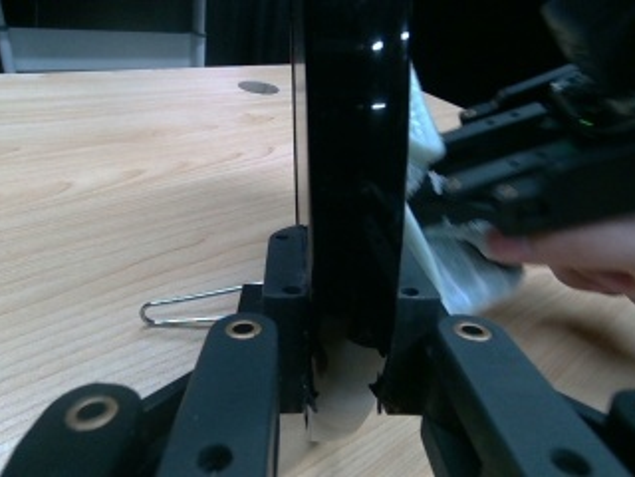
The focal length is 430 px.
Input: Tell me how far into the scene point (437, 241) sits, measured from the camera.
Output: 0.194 m
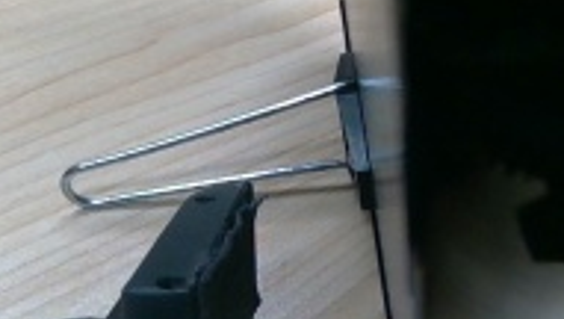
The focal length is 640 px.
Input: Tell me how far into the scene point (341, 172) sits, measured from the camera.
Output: 0.172 m
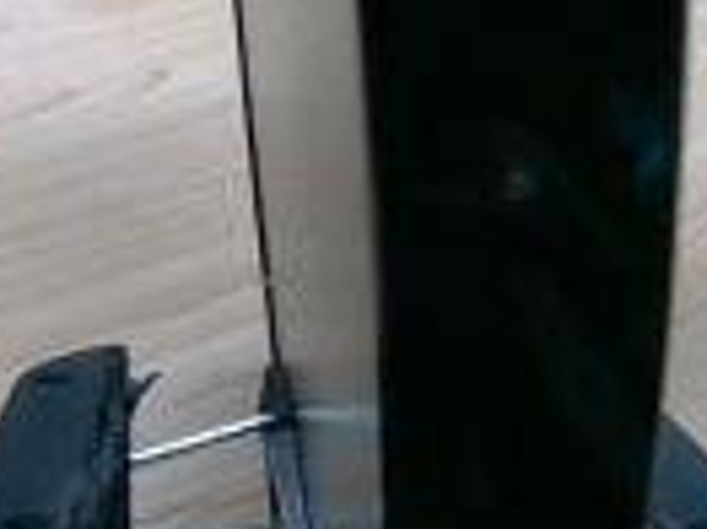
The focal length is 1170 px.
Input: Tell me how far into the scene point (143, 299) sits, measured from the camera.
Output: 0.260 m
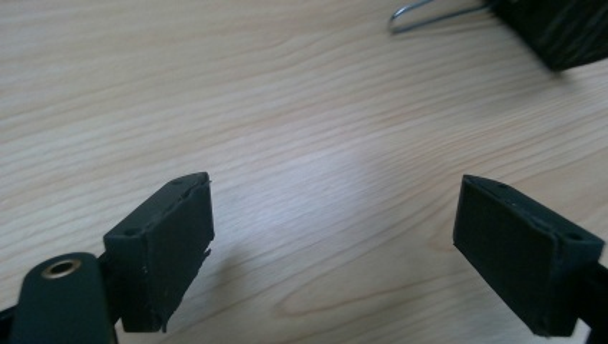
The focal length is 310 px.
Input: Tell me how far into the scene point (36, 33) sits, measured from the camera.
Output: 0.168 m
